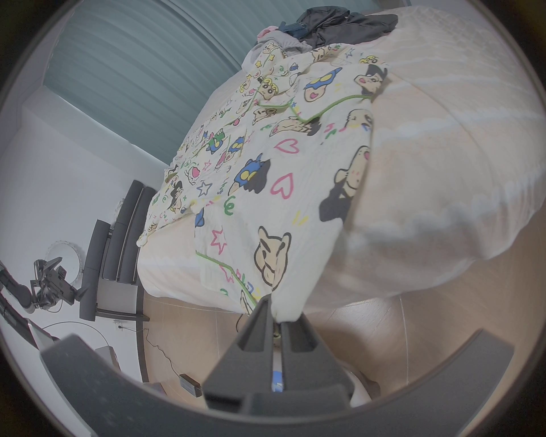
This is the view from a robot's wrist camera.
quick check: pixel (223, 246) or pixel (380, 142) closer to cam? Pixel (380, 142)
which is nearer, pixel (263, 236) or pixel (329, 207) Pixel (329, 207)
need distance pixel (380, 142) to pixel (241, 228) Approx. 5.1 inches
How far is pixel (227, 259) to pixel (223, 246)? Approx. 0.5 inches
